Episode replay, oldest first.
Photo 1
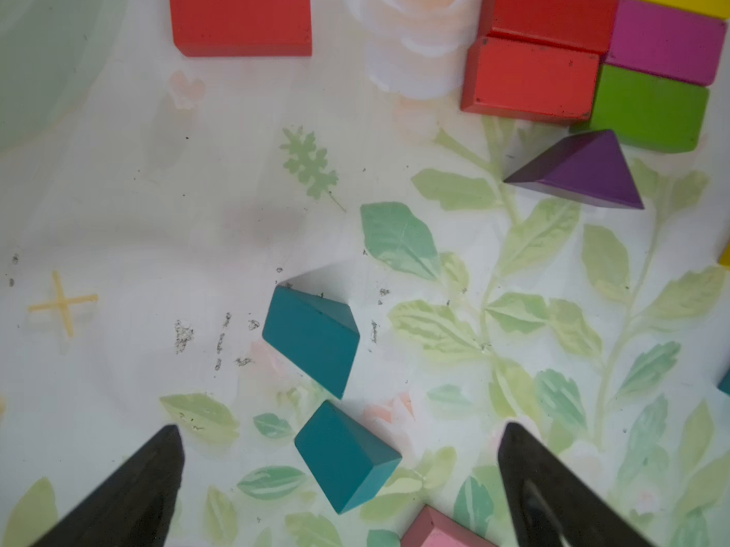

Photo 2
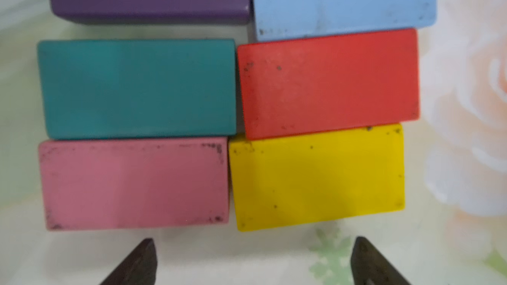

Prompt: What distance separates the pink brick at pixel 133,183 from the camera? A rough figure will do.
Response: 3 in

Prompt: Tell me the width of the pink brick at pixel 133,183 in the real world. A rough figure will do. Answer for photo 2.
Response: 1 in

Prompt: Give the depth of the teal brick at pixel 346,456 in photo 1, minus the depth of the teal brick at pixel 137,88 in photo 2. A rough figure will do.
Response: 4 in

